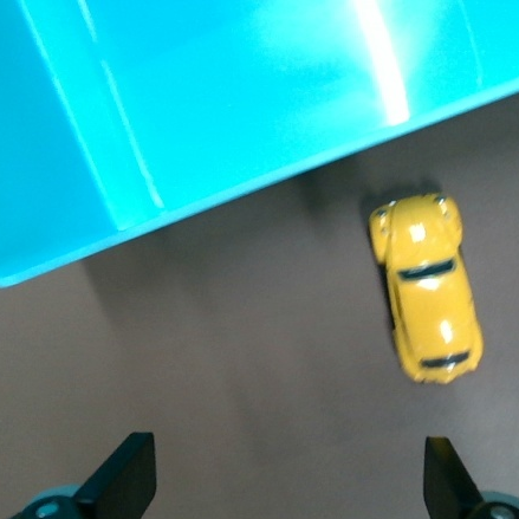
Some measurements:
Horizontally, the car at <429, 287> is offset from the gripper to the right.
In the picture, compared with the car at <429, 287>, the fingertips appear lower.
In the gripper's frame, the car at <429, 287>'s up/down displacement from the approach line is 0.056 metres up.
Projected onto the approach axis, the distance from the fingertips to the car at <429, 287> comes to 0.078 metres.
